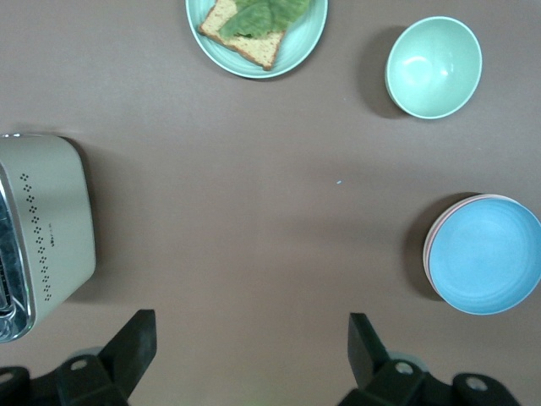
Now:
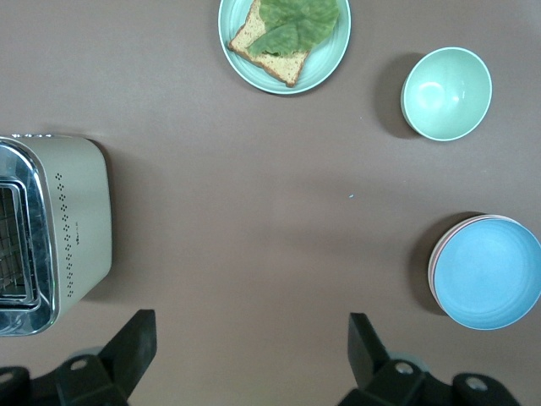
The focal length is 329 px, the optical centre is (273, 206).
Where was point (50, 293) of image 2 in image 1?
[24, 298]
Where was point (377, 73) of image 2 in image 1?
[359, 50]
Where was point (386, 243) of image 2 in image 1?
[378, 229]
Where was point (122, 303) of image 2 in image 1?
[111, 303]
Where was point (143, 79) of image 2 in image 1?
[113, 70]
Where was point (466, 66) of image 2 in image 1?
[453, 37]
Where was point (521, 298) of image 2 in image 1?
[522, 279]
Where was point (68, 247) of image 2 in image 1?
[41, 250]
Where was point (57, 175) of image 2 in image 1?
[23, 176]
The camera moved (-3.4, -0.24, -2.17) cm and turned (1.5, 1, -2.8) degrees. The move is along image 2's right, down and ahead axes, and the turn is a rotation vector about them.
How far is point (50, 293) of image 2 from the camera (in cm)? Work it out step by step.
Same point in image 1: (24, 298)
Lens distortion: small
With the camera's turn undone = (24, 298) rotated by (-1.5, -1, 2.8) degrees = (8, 296)
Parallax in x = 8 - 50 = -42 px
Pixels from centre = 8 - 273 = -265 px
Depth = (focal length * move right - pixels from centre * move ahead) / parallax = (329 * (-3.4) - (-265) * (-2.17)) / (-42) = (-1118.6 - 575.05) / (-42) = -1693.65 / (-42) = 40.3 cm
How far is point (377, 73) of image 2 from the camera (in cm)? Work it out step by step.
Same point in image 1: (359, 50)
Lens distortion: small
With the camera's turn undone = (359, 50) rotated by (-1.5, -1, 2.8) degrees = (359, 65)
Parallax in x = 359 - 377 = -18 px
Pixels from centre = 359 - 273 = 86 px
Depth = (focal length * move right - pixels from centre * move ahead) / parallax = (329 * (-3.4) - 86 * (-2.17)) / (-18) = (-1118.6 - (-186.62)) / (-18) = -931.98 / (-18) = 51.8 cm
